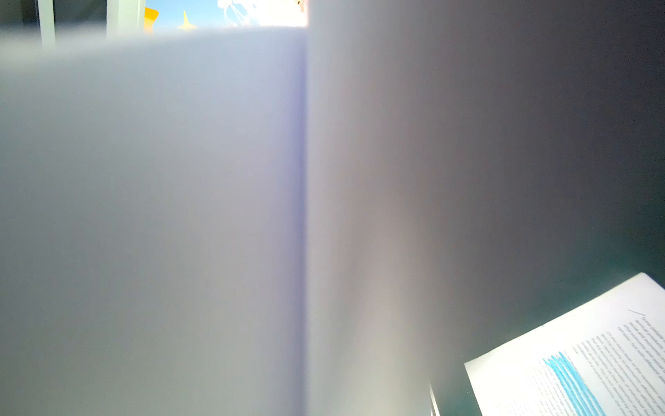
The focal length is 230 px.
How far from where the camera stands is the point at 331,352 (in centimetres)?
7.2

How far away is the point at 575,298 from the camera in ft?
1.10

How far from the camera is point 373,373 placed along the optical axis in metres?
0.37

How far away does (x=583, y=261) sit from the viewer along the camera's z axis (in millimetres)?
344

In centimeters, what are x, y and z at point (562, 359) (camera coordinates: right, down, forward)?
(32.0, 21.6, 32.6)

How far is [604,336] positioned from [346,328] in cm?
42.2

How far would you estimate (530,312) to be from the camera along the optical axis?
0.38 meters

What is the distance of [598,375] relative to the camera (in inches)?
11.42

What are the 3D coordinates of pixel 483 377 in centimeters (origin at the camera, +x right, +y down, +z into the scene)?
(26.5, 30.0, 41.0)

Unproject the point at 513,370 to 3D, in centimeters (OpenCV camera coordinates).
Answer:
(28.8, 26.4, 37.3)

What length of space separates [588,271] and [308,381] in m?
0.42

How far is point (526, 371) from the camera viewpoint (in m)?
0.36

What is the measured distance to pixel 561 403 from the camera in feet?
1.02

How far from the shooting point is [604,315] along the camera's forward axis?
0.30 meters

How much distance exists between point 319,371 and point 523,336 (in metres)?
0.47
